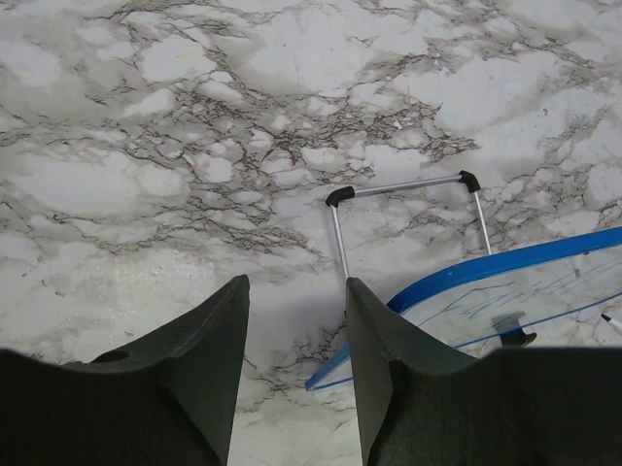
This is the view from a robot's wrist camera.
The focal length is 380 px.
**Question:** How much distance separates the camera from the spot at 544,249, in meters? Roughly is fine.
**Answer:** 0.12 meters.

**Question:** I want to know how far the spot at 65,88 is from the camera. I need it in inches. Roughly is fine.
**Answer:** 11 inches.

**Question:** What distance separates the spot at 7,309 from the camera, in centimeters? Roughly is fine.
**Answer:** 25 centimeters.

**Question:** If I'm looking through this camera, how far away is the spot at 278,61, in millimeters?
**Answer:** 333 millimeters.

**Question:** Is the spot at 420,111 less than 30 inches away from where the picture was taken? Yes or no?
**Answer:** Yes.

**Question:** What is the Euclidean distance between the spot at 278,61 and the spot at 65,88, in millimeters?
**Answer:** 169 millimeters.

